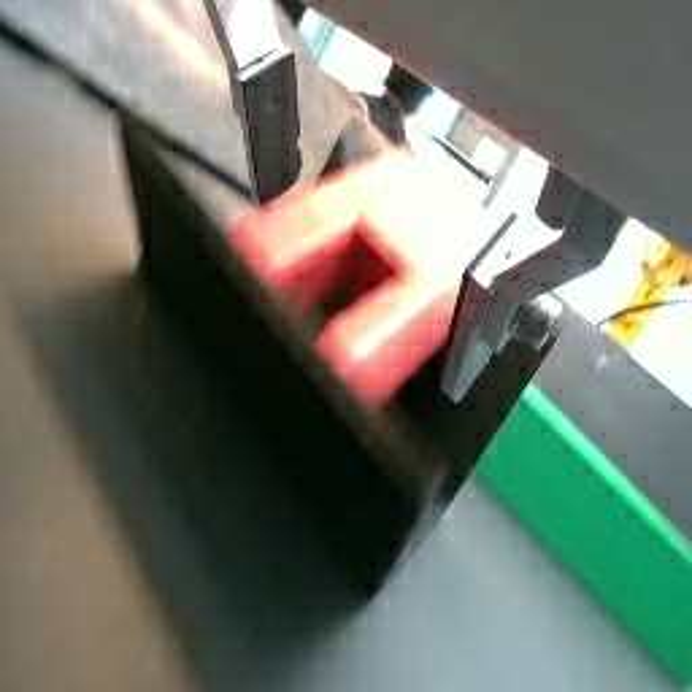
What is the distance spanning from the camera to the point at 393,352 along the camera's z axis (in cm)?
12.1

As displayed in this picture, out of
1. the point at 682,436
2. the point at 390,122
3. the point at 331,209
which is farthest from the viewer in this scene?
the point at 390,122

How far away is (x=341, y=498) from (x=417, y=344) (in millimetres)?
44

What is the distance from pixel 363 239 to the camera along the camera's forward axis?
14.6 centimetres

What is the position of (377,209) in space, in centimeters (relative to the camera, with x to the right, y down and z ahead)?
(1.4, -3.7, 15.2)

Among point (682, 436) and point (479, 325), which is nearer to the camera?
point (479, 325)

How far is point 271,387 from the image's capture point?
10.9cm

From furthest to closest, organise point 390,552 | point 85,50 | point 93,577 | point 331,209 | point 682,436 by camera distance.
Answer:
1. point 682,436
2. point 85,50
3. point 331,209
4. point 390,552
5. point 93,577

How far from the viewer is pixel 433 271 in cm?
13.8

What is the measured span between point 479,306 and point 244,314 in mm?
63

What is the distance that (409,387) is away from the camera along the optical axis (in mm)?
179

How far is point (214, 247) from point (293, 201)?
0.05 meters

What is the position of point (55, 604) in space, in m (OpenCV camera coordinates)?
(-0.041, 0.028, 0.061)

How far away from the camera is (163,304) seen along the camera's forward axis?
144 millimetres

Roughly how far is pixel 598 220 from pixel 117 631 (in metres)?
0.10

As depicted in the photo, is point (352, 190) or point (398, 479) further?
point (352, 190)

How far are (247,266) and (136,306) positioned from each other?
0.176ft

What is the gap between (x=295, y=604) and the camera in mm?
92

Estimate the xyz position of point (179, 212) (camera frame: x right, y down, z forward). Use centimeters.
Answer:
(-4.2, -2.7, 11.1)

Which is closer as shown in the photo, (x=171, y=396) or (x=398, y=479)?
(x=398, y=479)

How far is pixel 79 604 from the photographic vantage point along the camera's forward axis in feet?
0.21

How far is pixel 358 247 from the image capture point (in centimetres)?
14.8
